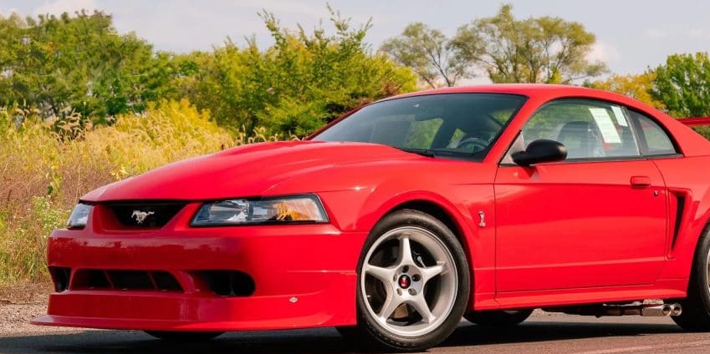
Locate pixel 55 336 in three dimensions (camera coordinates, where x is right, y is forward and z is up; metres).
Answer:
(-1.85, 8.15, -0.99)

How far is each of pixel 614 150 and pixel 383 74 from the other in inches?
1457

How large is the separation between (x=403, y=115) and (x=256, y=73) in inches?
1429

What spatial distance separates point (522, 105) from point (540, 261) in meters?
0.97

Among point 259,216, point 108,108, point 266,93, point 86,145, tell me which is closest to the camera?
point 259,216

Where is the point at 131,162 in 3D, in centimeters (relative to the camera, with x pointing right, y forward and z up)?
(-312, 1842, 20)

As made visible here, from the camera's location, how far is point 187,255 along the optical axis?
6.43 m

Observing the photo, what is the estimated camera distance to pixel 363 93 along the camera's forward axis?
4266 centimetres

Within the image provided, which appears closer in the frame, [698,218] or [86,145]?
[698,218]

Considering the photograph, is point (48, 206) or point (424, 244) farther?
point (48, 206)

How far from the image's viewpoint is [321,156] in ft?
22.9

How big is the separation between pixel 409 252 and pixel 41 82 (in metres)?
54.4

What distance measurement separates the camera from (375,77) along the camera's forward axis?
4306cm

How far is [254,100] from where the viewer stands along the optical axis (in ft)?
145

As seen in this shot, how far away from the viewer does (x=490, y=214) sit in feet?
23.4

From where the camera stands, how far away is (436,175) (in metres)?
6.94

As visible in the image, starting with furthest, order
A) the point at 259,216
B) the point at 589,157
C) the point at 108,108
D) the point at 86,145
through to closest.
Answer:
1. the point at 108,108
2. the point at 86,145
3. the point at 589,157
4. the point at 259,216

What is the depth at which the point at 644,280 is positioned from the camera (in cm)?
807

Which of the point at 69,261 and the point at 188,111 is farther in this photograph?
the point at 188,111

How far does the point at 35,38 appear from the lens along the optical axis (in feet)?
223

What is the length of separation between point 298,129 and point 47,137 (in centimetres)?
2195

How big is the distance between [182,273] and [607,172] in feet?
9.12

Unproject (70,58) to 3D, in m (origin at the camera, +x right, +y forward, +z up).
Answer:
(-12.97, 60.15, 5.40)
